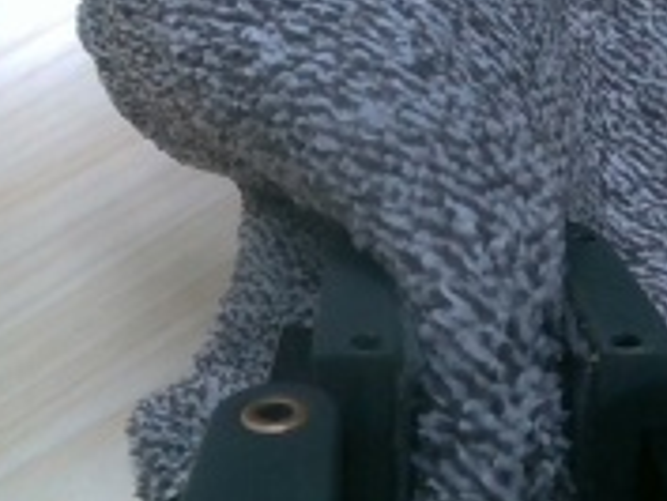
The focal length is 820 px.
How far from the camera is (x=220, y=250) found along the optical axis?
196mm

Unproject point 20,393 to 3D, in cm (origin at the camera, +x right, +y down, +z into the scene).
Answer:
(-6.5, 3.0, 17.4)

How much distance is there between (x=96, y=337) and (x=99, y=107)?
6.7 centimetres

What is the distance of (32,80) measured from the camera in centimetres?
22.1

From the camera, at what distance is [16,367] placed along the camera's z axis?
0.177m

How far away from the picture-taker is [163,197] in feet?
0.666

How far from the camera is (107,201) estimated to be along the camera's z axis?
20.2 cm

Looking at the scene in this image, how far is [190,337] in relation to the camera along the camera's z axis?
0.184 meters

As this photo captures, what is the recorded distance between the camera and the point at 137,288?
0.189 metres

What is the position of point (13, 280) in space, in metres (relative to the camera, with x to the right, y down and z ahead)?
(-0.072, 0.007, 0.188)

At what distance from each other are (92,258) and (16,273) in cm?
1.7

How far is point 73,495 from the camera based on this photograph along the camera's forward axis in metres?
0.164

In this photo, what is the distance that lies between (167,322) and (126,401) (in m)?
0.020
